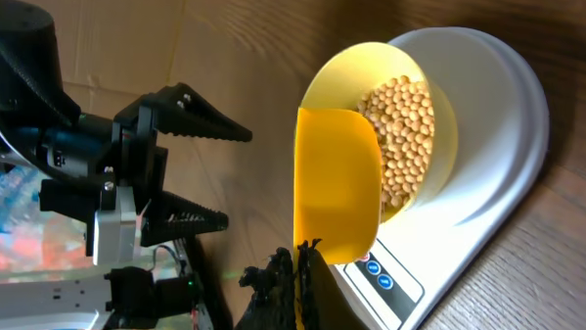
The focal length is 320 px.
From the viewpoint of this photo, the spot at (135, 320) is 0.478 meters away.
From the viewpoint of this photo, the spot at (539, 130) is 0.175 meters away.
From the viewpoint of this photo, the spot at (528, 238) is 0.195 meters away.
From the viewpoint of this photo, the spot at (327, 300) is 0.067 meters away.
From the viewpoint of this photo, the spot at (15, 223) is 0.881 meters away.
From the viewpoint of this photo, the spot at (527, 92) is 0.176 meters away.
